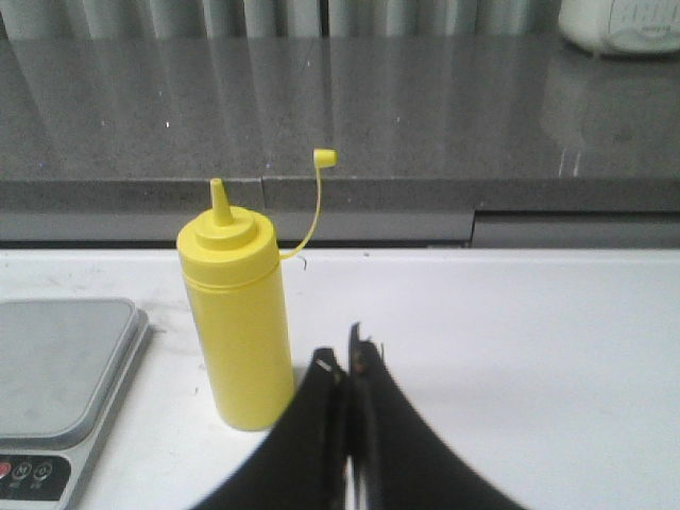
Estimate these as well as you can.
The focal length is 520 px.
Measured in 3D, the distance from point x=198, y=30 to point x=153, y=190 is 0.68 meters.
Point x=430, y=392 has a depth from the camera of 0.43 meters.
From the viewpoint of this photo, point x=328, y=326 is 0.49 meters away.
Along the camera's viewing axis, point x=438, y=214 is 0.57 meters out.
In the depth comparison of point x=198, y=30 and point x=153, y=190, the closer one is point x=153, y=190.
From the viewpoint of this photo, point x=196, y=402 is 0.42 meters away.
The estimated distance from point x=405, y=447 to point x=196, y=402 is 0.38 meters.
